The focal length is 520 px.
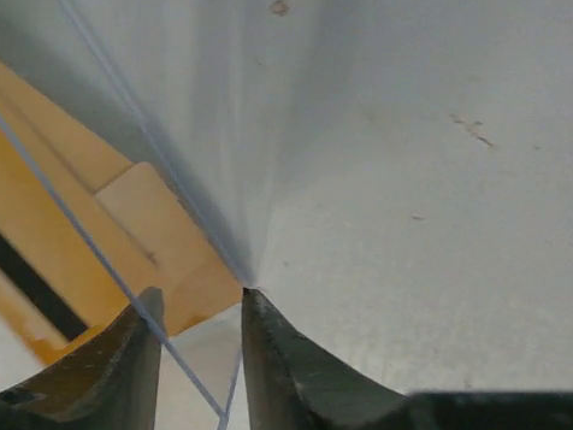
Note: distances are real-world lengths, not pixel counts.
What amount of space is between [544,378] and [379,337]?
0.153 feet

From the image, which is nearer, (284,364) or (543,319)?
(284,364)

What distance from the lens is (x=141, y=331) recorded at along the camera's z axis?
0.107m

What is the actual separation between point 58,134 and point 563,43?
0.133 m

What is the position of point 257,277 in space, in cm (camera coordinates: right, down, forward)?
(-1.0, 2.1, 16.9)

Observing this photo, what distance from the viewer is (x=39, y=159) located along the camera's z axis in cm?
15.2

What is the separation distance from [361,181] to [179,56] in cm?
6.1

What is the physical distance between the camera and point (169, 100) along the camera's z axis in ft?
0.491

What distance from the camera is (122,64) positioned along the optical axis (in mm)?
148

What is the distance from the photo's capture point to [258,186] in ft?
0.510

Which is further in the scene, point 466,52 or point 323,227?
point 323,227

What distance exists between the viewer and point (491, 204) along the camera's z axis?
0.143 meters

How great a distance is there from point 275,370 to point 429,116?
0.078 metres

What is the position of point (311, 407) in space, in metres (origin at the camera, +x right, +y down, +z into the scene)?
(0.003, 0.026, 0.069)

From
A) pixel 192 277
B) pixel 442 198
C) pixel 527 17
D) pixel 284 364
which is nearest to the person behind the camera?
pixel 284 364

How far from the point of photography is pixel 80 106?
15.7 centimetres

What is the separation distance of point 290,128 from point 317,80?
15 millimetres

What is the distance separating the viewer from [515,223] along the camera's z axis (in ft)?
0.471

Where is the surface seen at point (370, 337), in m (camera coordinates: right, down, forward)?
(0.026, 0.039, 0.170)

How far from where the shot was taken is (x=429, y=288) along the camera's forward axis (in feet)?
0.516

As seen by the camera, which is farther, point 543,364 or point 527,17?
point 543,364

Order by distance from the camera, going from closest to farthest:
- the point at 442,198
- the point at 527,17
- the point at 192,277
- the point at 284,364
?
the point at 284,364 < the point at 527,17 < the point at 442,198 < the point at 192,277

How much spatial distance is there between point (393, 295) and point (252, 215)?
0.049 metres
